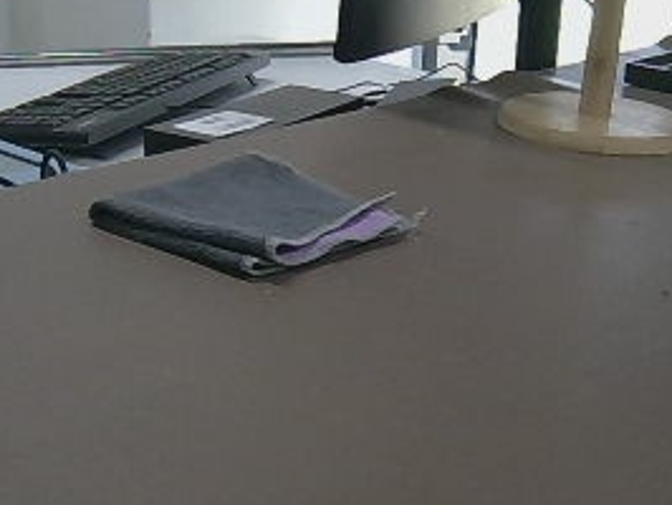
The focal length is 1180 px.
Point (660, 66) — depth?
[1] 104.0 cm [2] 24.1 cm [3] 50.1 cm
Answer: 1
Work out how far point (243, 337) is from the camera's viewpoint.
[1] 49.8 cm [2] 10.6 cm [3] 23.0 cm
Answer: 1
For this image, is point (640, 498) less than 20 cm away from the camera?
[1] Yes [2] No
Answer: 2
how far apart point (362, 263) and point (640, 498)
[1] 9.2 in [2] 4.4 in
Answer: 1
